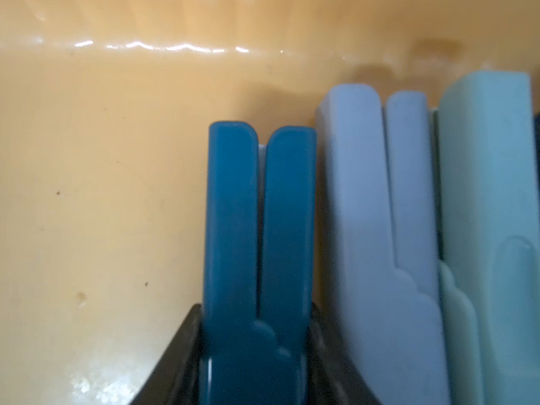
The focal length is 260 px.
> In the end effector frame, what up/down move lines me up with the grey pliers @ (377, 199)? (in mm)
up 43 mm
> What is the remaining forward travel for the fingers to reach the grey pliers @ (377, 199)? (in mm)
around 7 mm
> Quick one: gripper-relative move to the mint pliers @ (487, 199), all three components? (in mm)
right 68 mm, up 46 mm and forward 3 mm
> Whether the grey pliers @ (377, 199) is to the gripper's right.
yep
> How much should the claw move across and up or down to aim at the dark teal pliers @ (259, 219)? (in mm)
right 1 mm and up 38 mm
